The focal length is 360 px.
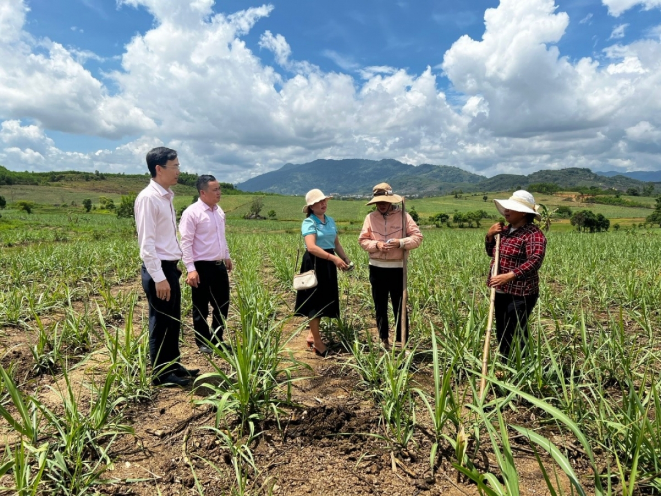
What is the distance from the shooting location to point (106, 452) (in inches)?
79.3

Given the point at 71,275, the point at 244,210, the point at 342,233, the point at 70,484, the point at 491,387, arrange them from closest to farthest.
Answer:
the point at 70,484 < the point at 491,387 < the point at 71,275 < the point at 342,233 < the point at 244,210

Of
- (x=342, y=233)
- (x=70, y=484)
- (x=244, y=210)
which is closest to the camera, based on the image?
(x=70, y=484)

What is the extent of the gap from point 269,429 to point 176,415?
0.71 meters

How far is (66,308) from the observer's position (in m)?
3.57

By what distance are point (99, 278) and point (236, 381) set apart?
4287 mm

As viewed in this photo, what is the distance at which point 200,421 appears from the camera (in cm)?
238

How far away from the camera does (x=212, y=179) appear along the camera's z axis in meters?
3.69

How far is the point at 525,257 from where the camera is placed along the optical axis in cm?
293

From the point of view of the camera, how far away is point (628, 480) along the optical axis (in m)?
1.95

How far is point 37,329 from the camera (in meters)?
3.87

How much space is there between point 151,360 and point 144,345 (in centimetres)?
22

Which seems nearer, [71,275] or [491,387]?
[491,387]

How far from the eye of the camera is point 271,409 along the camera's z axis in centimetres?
242

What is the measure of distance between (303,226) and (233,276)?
3.74m

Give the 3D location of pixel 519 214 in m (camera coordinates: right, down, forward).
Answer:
(1.53, -0.27, 2.94)

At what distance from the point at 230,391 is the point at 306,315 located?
157 centimetres

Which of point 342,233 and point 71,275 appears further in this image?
point 342,233

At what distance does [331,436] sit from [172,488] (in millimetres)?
911

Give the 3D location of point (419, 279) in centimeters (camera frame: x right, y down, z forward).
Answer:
(147, 52, 603)

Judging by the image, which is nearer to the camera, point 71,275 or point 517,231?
point 517,231

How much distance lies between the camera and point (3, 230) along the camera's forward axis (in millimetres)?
20234

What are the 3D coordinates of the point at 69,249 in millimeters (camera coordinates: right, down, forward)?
(-6424, 47, 8961)
